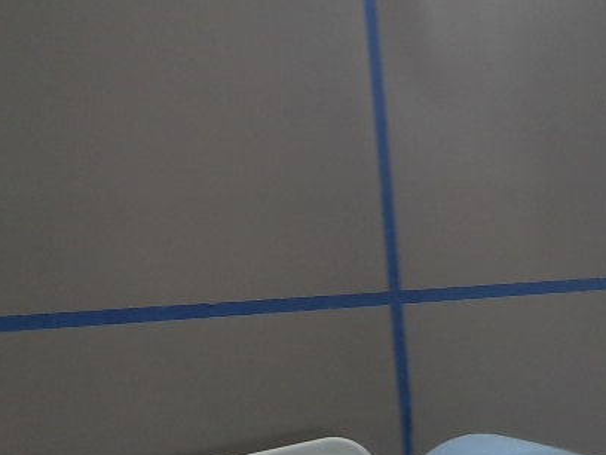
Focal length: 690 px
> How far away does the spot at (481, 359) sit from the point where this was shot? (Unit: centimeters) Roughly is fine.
That's 52 cm.
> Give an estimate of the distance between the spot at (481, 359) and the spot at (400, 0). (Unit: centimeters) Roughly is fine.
Just about 30 cm.
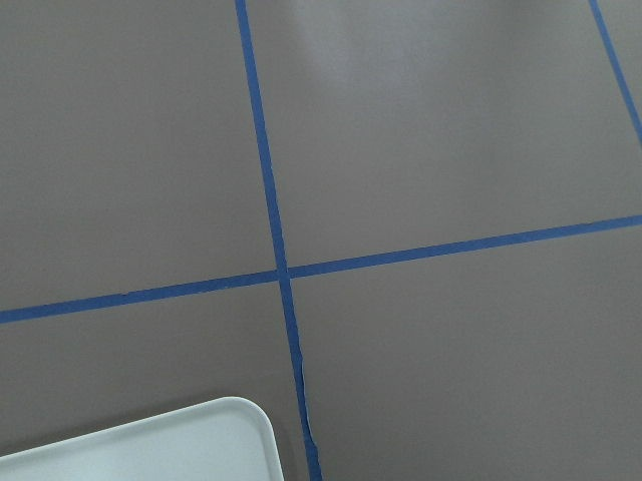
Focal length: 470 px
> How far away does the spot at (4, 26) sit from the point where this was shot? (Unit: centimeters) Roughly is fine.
That's 43 cm.
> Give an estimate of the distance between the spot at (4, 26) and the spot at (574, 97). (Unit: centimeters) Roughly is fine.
Just about 57 cm.
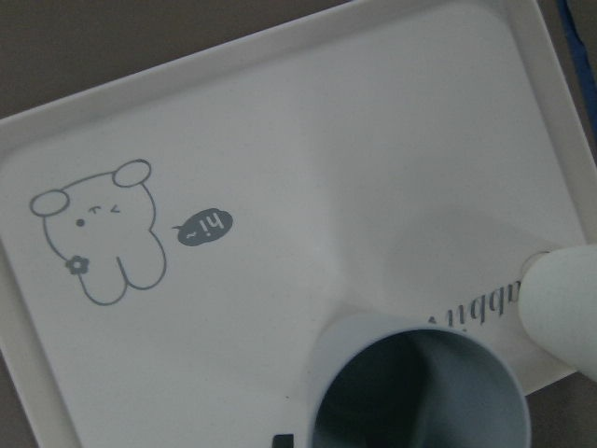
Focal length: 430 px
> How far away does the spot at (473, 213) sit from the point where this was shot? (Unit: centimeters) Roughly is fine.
That's 23 cm.
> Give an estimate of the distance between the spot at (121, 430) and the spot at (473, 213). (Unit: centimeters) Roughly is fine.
Just about 21 cm.
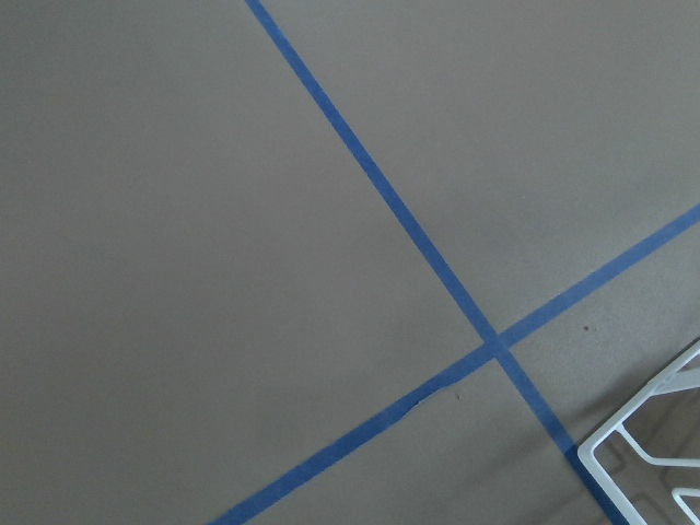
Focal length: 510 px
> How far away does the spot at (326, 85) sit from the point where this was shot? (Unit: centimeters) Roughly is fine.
That's 36 cm.
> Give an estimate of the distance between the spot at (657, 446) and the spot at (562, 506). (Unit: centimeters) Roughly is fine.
Just about 7 cm.
